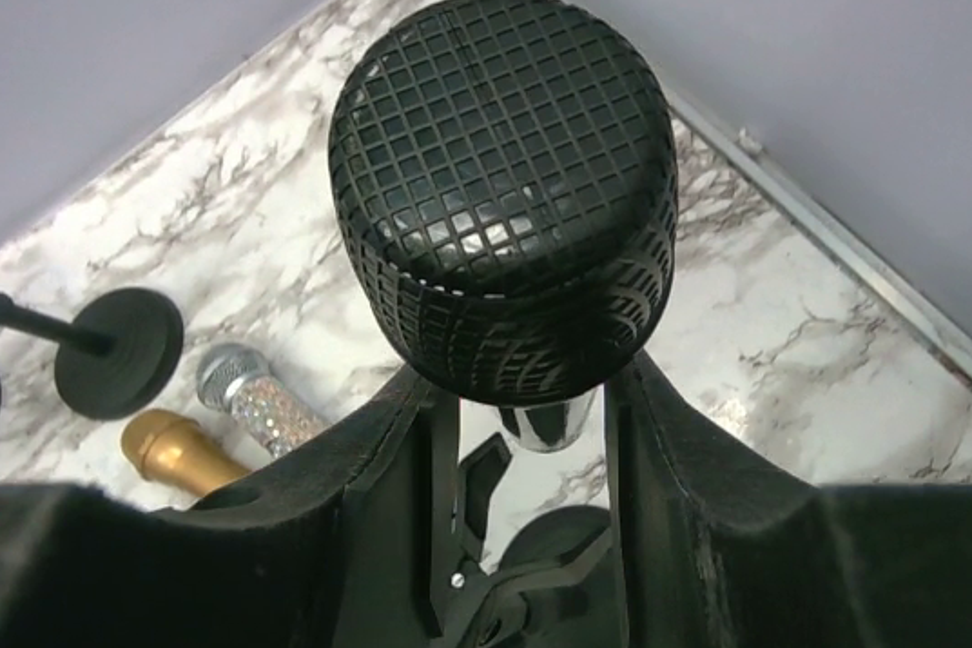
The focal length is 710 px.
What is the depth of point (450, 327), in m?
0.09
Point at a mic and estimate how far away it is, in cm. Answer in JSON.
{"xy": [240, 387], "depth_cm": 49.3}
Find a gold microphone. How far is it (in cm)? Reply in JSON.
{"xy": [167, 445], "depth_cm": 48.7}
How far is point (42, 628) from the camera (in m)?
0.03
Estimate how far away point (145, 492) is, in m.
0.53
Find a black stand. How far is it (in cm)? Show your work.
Pixel: (118, 354)
Edge pixels: (80, 414), (81, 311)
Size in the image = √((81 − 80)² + (414 − 311)²) = 103 px
True size ≈ 8.5 cm
Distance = focal length × true size / size in the image = 710 × 8.5 / 103 = 58.6 cm
